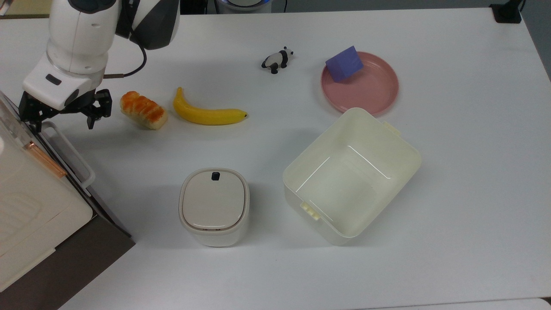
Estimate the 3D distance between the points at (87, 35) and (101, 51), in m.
0.041
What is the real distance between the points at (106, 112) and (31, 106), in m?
0.131
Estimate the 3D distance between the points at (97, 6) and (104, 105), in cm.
26.4
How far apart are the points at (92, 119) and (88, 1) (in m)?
0.313
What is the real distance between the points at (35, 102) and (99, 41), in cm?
21.4
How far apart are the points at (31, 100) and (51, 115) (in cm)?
4.8
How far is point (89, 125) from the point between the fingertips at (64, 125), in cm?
4.4
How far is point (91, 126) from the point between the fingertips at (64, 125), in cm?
4.8
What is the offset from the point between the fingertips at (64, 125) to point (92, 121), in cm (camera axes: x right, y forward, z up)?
5.3, 0.5, 0.8
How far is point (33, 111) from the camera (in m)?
0.694
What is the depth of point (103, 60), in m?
0.603
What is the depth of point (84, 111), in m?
0.720
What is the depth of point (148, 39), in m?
0.626
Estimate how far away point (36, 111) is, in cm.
69.9
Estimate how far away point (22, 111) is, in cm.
66.9
